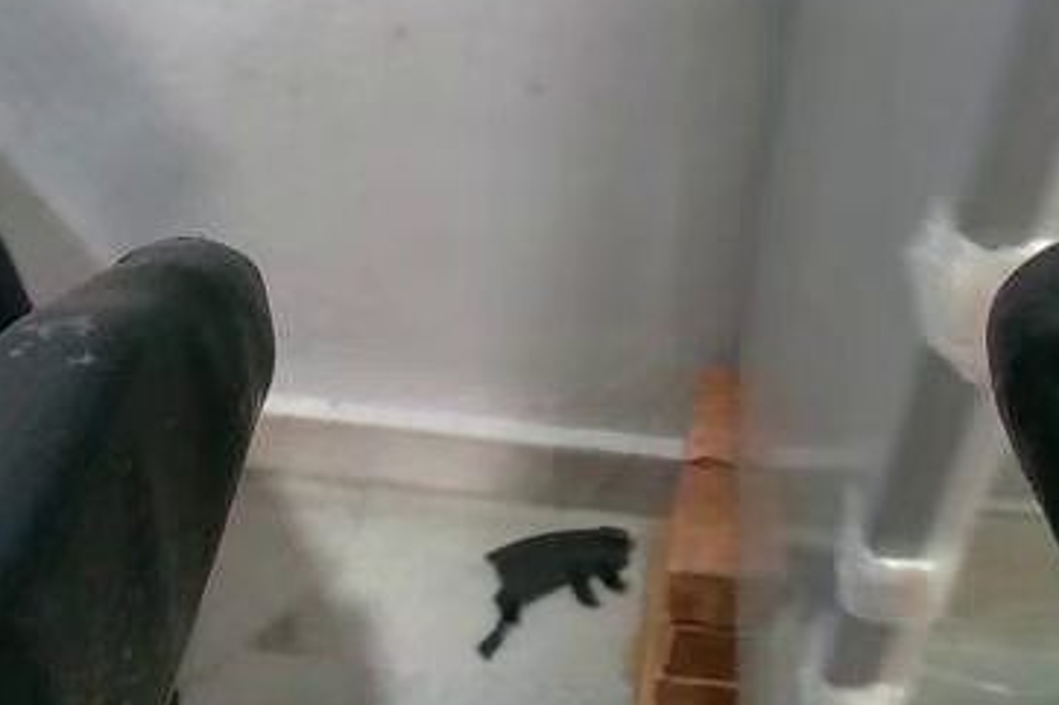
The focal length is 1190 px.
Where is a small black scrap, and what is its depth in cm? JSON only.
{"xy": [548, 563], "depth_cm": 98.6}
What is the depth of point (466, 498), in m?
1.034
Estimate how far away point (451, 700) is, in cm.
89.5
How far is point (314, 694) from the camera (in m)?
0.897
